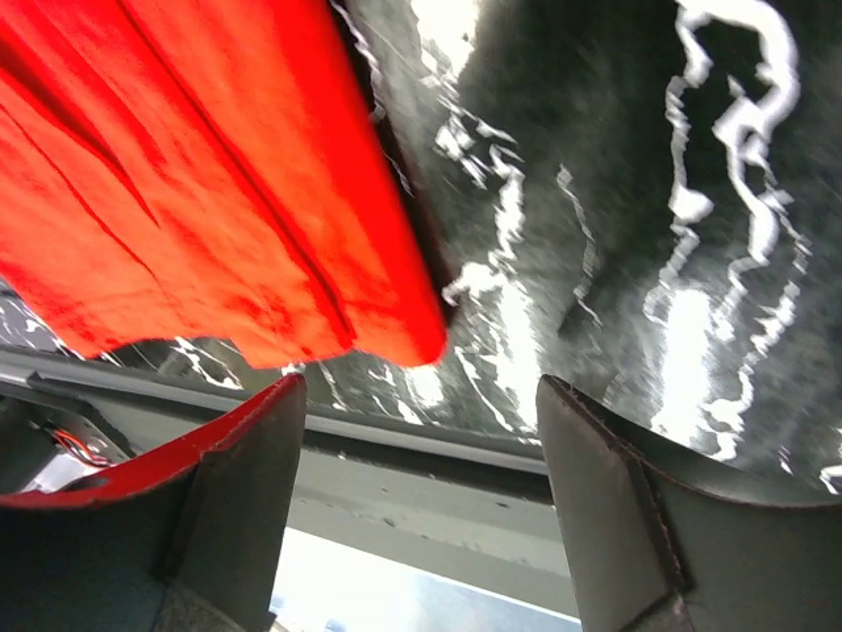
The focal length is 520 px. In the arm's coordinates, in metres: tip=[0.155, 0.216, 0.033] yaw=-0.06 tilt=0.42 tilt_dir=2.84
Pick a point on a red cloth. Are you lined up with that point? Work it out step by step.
Red cloth: at (198, 187)
Going straight down, the gripper lands at: (444, 345)
Offset right in the picture ≈ -0.073 m
Offset up in the picture ≈ 0.044 m
Picture right, in the arm's axes = (cos(yaw), sin(yaw)) = (cos(-0.06), sin(-0.06)) = (0.998, -0.060)
Picture up, in the arm's axes = (-sin(yaw), cos(yaw)) = (0.060, 0.998)
Move = offset right * picture right + offset up * picture up = -0.073 * (0.998, -0.060) + 0.044 * (0.060, 0.998) = (-0.070, 0.048) m
Target = tip + move = (0.155, 0.216) + (-0.070, 0.048) = (0.085, 0.264) m
Length of the move = sqrt((-0.070)^2 + 0.048^2) = 0.085 m
Lined up (within 0.02 m)? 0.085 >= 0.02, so no
